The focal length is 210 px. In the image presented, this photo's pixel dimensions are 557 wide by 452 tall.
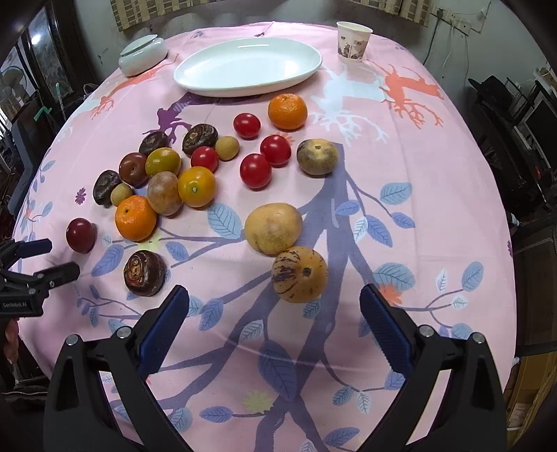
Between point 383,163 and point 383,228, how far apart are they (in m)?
0.08

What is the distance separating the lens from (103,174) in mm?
202

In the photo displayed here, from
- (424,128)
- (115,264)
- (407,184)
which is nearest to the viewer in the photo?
(115,264)

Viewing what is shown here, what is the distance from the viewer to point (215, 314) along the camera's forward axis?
160 mm

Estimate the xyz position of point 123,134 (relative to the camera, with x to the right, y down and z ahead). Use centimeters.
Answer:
(-24.8, -15.1, 25.7)

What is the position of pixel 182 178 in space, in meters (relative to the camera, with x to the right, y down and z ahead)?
(-0.085, -0.044, 0.177)

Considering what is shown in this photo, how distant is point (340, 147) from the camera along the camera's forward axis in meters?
0.23

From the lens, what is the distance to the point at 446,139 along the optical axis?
0.22 meters

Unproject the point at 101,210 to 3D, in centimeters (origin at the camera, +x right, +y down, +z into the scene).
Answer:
(-22.2, -2.2, 20.5)

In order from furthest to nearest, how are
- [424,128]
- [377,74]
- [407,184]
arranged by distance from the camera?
[377,74] > [424,128] > [407,184]

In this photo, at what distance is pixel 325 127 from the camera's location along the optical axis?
0.788 feet

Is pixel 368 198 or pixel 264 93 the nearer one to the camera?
pixel 368 198

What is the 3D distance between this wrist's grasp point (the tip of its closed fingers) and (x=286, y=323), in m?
0.05

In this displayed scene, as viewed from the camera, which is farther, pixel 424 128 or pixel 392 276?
pixel 424 128

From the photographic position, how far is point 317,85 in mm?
280

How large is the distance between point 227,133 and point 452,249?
290 mm

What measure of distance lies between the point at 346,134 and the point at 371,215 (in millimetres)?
111

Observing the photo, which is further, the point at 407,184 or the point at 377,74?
the point at 377,74

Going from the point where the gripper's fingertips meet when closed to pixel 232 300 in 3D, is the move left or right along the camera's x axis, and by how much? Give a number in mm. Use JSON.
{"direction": "left", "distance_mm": 37}

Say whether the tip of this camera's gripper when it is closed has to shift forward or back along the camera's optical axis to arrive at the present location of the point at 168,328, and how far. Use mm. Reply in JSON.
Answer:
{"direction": "back", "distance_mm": 48}

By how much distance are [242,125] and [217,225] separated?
117 millimetres

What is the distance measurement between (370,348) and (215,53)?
537 mm

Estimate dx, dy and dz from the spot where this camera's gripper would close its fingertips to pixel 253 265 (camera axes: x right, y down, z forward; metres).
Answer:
(-0.020, -0.004, 0.050)

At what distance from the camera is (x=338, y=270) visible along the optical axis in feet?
0.57

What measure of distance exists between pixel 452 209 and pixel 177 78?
1.427ft

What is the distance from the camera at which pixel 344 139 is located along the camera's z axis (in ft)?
0.76

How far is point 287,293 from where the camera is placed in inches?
5.60
